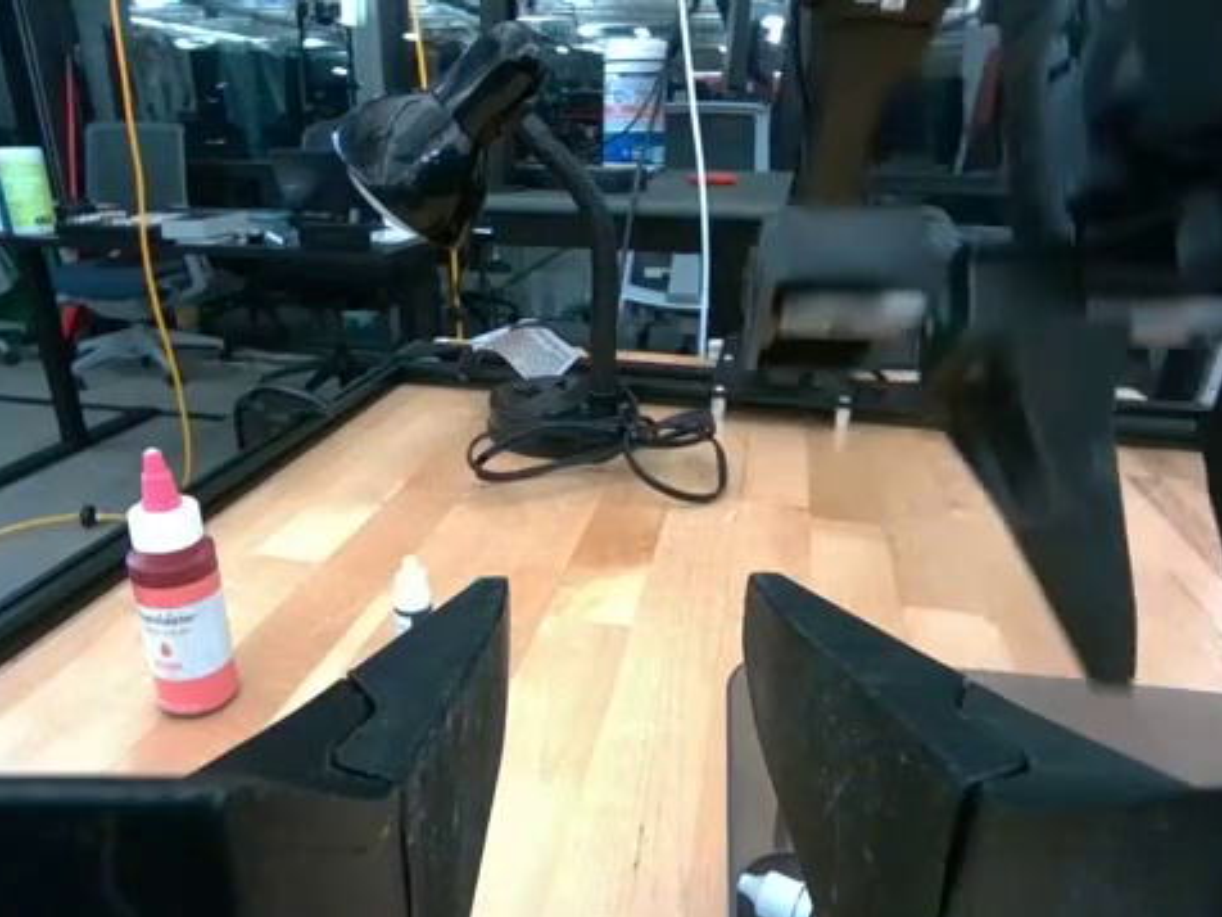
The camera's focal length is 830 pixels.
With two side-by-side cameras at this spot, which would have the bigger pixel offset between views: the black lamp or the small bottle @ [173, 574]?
the small bottle
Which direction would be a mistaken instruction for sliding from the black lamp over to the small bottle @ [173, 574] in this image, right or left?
right
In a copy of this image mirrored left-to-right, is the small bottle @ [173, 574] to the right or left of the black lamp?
right
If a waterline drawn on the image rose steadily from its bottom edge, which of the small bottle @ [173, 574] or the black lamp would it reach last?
the black lamp
